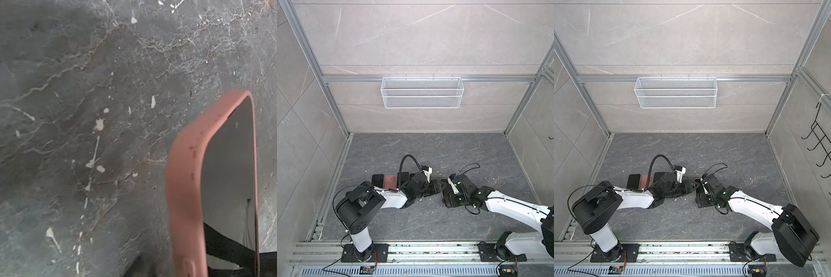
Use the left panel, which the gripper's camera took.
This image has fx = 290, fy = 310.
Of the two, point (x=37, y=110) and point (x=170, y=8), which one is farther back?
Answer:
Point (x=170, y=8).
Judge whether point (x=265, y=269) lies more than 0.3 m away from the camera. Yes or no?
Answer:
No.
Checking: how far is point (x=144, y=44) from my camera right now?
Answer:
0.177 m.
